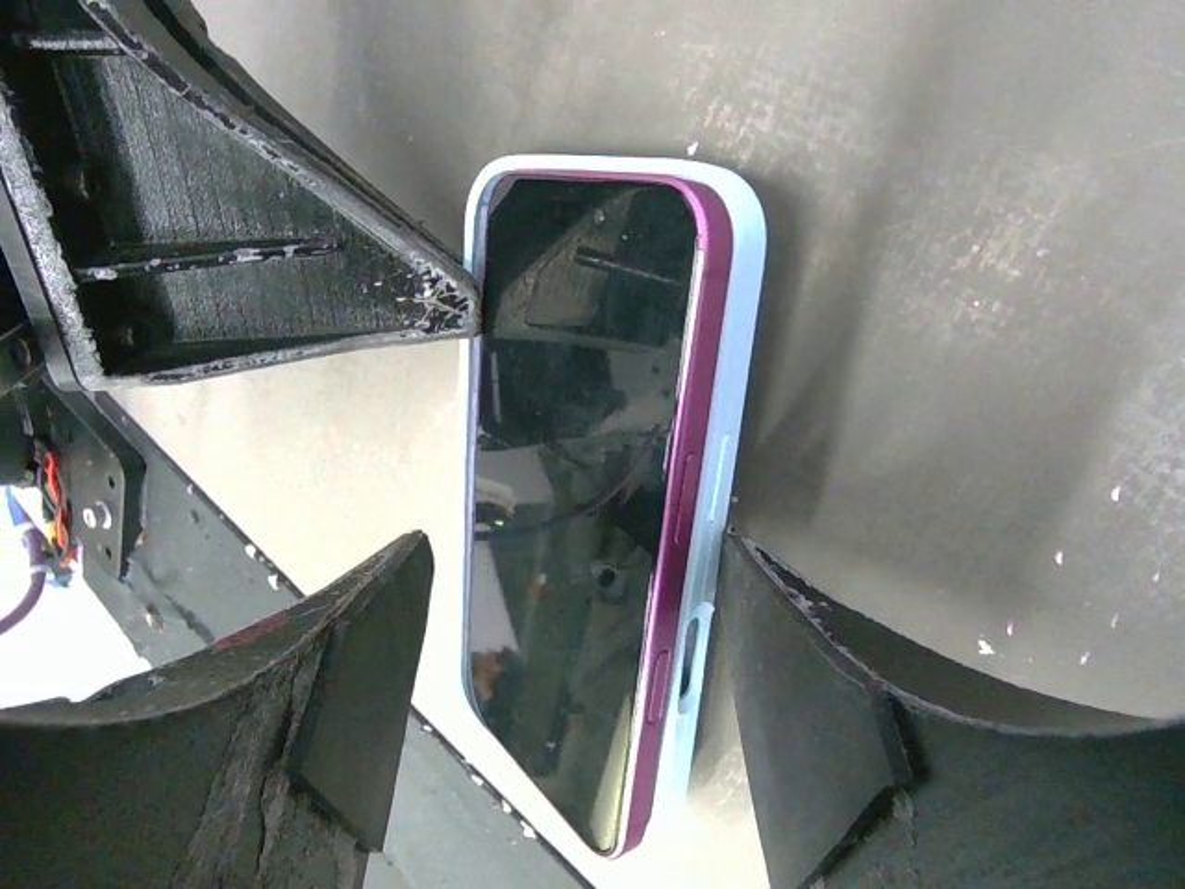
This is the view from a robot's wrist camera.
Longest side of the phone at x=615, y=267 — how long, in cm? I'd say 14.9cm.
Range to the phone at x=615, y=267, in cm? I'd say 14.0cm.
